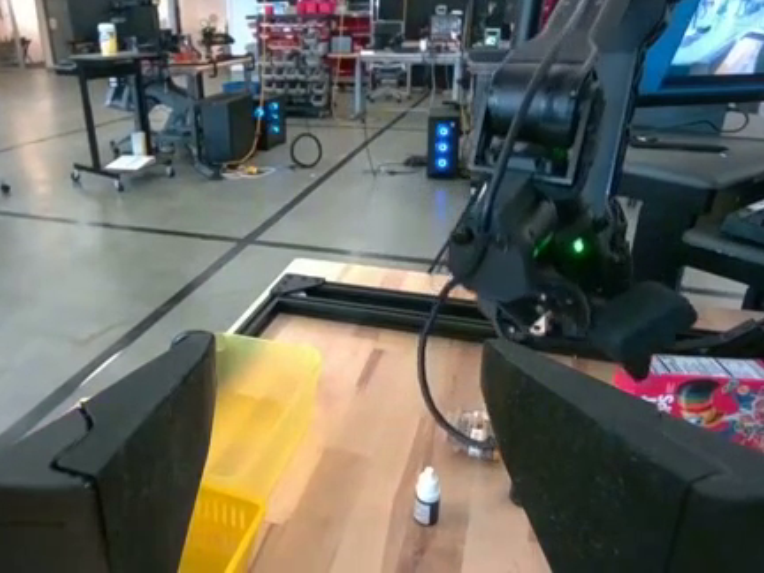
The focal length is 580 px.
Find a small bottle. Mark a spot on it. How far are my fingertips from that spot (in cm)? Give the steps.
Where the fingertips would meet: pixel (351, 360), depth ~ 11.0 cm
Small bottle: pixel (425, 511), depth ~ 43.6 cm
Forward = object depth - fingertip depth = 43.6 - 11.0 = 32.6 cm
Right of the fingertips ~ 8.7 cm
Down from the fingertips ~ 17.3 cm
Distance = sqrt(forward**2 + right**2 + down**2) = sqrt(32.6**2 + 8.7**2 + 17.3**2) = 37.9 cm
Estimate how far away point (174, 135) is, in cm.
479.9
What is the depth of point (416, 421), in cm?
55.4
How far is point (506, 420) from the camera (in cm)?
9.6
